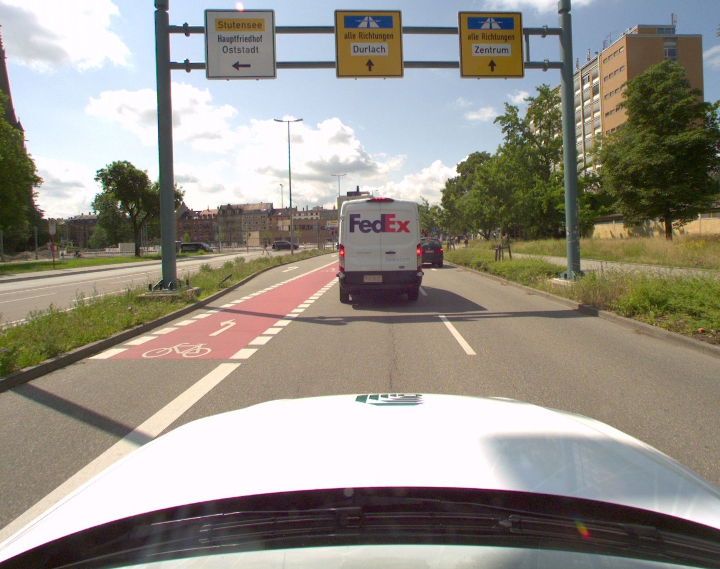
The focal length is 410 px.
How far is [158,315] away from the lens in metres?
8.08

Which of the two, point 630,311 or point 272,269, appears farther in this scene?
point 272,269

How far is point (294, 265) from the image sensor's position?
26.9 metres

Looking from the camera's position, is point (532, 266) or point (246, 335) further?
point (532, 266)

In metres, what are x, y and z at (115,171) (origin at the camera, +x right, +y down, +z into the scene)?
(-26.93, -12.47, 45.54)

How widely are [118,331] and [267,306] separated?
11.1 ft

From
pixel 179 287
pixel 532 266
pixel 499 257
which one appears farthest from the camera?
pixel 499 257

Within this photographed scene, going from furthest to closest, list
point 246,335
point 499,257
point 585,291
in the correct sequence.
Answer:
point 499,257 > point 585,291 > point 246,335

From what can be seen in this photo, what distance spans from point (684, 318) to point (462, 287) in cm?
711

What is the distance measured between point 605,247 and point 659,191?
441cm

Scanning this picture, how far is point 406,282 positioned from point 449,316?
1.48 m

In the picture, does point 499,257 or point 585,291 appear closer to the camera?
point 585,291

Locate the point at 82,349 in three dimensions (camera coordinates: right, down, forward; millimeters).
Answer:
(-3720, 832, 5844)

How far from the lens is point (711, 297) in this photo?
5.79 metres

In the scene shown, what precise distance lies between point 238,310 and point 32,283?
2015 cm

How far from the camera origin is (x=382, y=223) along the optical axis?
9.27m

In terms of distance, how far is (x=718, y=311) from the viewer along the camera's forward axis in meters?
5.33

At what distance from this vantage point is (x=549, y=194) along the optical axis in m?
33.5

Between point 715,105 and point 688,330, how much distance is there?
3.21 metres

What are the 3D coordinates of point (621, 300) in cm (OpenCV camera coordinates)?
(498, 28, 755)

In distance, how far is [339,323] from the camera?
7682 millimetres

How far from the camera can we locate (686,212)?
69.7 feet

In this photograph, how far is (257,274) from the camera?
19.5 meters
